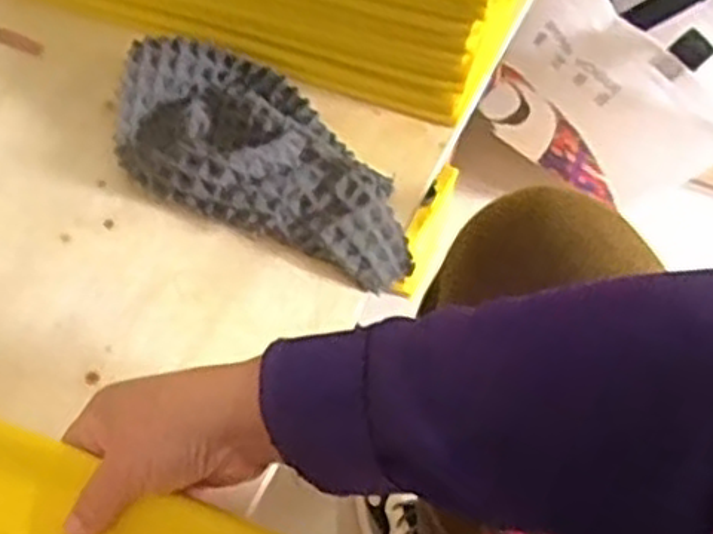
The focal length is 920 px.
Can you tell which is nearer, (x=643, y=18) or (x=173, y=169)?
(x=173, y=169)

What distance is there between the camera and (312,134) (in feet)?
1.936

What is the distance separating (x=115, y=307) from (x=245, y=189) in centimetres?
10.5

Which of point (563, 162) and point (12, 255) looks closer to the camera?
point (12, 255)

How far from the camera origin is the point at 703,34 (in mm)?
937

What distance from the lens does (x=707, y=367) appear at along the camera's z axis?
1.105ft

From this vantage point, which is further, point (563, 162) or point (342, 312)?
point (563, 162)

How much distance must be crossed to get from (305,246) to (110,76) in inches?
7.77

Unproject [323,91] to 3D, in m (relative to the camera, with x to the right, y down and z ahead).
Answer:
(-0.023, -0.116, 0.623)

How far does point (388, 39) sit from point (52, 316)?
0.263 meters

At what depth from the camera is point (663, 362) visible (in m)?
0.343

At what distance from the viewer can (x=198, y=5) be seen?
0.618 m

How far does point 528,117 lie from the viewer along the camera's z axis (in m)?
1.075

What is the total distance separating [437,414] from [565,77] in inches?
27.51

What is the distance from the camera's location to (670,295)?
0.356m

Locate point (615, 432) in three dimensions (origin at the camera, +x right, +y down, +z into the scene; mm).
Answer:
(94, 61, 345)

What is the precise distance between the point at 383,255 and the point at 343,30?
14.8 centimetres

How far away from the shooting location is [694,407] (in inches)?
13.22

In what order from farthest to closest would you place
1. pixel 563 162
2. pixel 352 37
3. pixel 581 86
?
pixel 563 162
pixel 581 86
pixel 352 37

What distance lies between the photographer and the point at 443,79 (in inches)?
23.30

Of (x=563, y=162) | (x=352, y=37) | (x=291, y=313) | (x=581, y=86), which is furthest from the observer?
(x=563, y=162)

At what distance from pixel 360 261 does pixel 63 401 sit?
0.186m

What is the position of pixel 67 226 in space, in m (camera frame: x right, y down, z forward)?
(-0.179, -0.026, 0.560)
